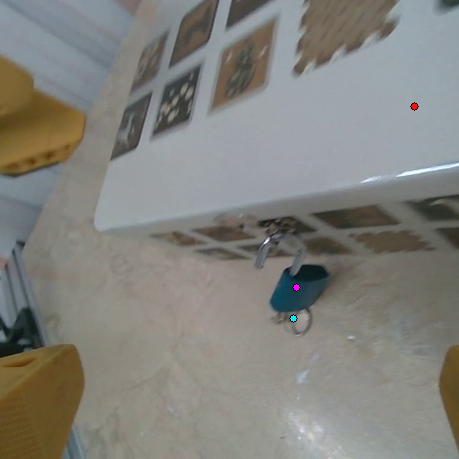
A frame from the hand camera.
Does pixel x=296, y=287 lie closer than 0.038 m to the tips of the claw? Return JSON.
{"answer": false}
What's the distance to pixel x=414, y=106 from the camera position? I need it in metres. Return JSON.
{"answer_m": 0.098}
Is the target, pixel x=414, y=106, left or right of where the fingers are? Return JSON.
{"answer": "right"}
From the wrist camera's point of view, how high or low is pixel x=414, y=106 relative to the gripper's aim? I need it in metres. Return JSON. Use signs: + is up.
{"up_m": 0.057}
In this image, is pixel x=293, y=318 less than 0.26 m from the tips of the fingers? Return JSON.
{"answer": true}
